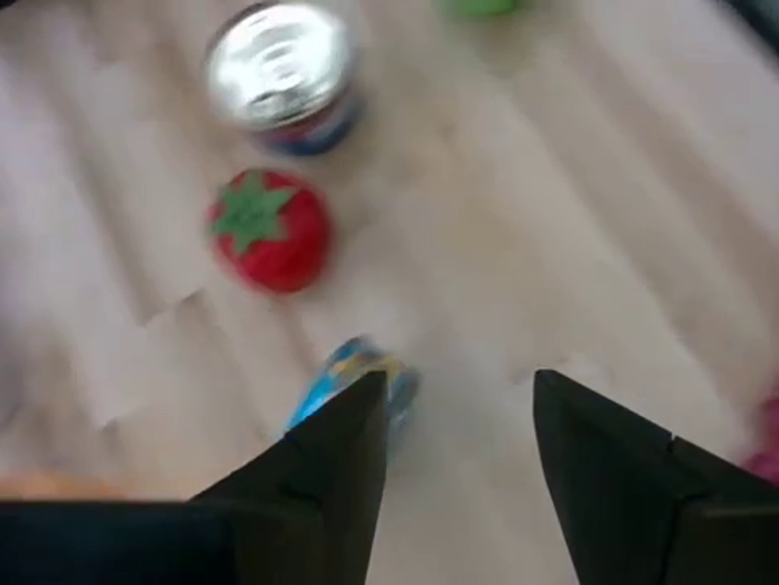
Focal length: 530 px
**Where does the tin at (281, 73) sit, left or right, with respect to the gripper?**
With the gripper as reference, the tin at (281, 73) sits to the left.

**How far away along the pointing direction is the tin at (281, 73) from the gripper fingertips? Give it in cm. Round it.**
Looking down the gripper's axis, the fingertips are behind the tin at (281, 73) by 22 centimeters.

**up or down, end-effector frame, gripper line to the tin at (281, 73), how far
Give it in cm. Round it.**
The TCP, moving up or down in the tool frame to center on the tin at (281, 73), needs to go 7 centimeters up.

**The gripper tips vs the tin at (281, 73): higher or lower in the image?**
The gripper tips are lower in the image.

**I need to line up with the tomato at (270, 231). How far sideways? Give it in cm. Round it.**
In the left-right direction, the tomato at (270, 231) is displaced from the claw by 8 centimeters left.

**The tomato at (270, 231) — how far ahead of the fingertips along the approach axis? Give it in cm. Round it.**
Measured along the approach axis, the fingertips are short of the tomato at (270, 231) by 15 centimeters.

